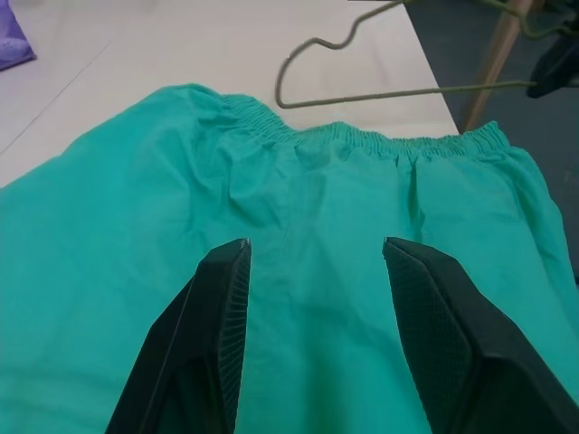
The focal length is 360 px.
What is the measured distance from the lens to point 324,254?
17.9 cm

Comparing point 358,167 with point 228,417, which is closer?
point 228,417

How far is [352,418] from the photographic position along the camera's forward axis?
0.131 meters

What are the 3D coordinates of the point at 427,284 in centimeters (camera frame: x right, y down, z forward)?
(2.9, 1.4, 7.5)

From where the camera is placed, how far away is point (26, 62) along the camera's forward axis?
401mm

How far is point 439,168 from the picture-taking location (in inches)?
9.33

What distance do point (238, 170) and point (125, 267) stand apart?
3.74 inches

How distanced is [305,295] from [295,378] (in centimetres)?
3.7

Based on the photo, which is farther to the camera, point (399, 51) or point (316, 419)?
point (399, 51)

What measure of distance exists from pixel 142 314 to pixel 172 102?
16.0 cm

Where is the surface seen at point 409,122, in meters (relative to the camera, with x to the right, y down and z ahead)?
(0.106, -0.085, 0.315)

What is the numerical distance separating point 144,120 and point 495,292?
25.0cm

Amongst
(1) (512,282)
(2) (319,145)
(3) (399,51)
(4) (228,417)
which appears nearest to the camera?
(4) (228,417)

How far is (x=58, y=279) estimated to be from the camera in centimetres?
18.8

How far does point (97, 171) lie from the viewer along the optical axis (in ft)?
0.783

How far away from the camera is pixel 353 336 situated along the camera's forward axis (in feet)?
0.495

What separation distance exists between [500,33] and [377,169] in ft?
1.757

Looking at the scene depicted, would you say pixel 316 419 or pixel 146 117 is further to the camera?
pixel 146 117

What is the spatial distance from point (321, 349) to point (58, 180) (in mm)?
205

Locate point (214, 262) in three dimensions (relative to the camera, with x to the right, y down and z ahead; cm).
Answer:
(-1.8, 1.0, 8.4)

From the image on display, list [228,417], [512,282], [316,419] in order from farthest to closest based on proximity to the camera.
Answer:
[512,282] > [316,419] > [228,417]

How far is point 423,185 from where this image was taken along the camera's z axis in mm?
230

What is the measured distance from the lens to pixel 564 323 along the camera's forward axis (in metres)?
0.167
